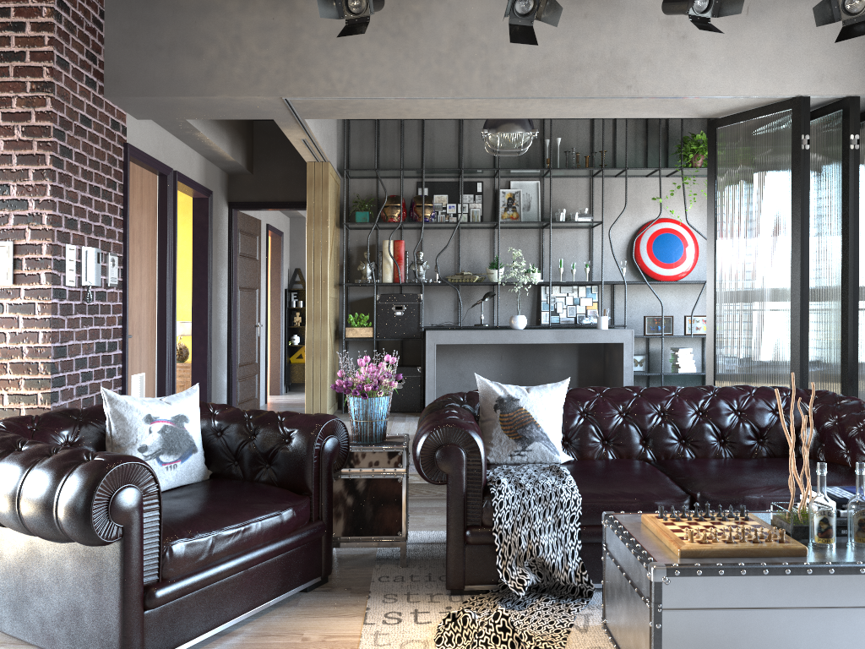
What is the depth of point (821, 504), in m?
2.532
